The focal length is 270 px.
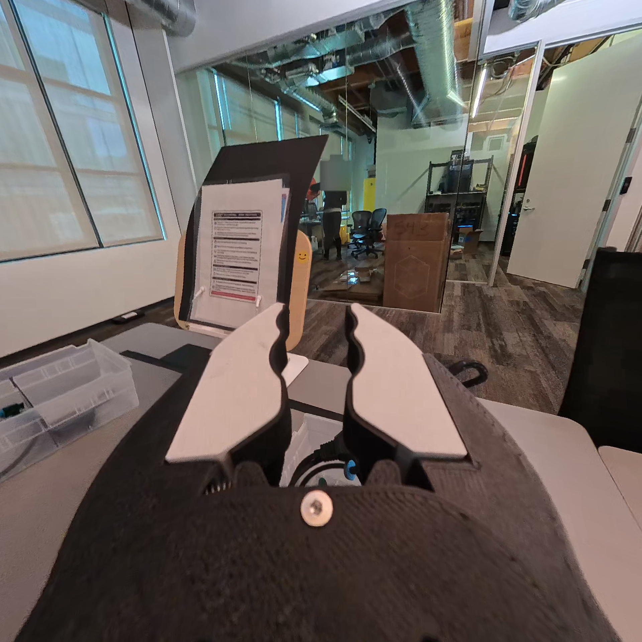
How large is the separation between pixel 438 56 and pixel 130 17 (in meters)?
3.626

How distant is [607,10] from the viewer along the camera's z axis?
2.335 meters

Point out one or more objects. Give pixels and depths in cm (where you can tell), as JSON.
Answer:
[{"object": "clear tray", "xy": [305, 437]}, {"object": "sign stand", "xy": [239, 253], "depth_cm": 54.3}, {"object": "blue collar", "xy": [350, 469], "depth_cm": 29.0}, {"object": "table", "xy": [542, 462], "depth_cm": 42.2}]

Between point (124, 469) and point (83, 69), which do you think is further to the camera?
point (83, 69)

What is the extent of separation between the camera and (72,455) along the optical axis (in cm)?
46.2

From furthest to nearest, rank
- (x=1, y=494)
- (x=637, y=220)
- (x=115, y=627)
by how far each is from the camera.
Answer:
(x=637, y=220), (x=1, y=494), (x=115, y=627)

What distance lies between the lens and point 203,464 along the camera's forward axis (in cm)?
6.1

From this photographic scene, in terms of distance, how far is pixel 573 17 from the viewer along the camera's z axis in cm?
241.9

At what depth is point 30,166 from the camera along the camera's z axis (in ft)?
7.344

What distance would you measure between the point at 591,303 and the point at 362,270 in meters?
3.311

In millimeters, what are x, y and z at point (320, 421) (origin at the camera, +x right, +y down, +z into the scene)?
(-1, 142, 381)

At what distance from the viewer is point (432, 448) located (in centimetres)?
6.4

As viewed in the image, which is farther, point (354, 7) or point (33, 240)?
point (33, 240)

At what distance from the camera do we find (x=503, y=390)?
1641 mm

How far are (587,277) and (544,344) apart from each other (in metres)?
1.817

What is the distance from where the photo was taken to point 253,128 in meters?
4.520

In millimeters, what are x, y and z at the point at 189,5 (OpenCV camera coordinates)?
(-1197, -2870, 2451)

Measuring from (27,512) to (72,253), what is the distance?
118.22 inches
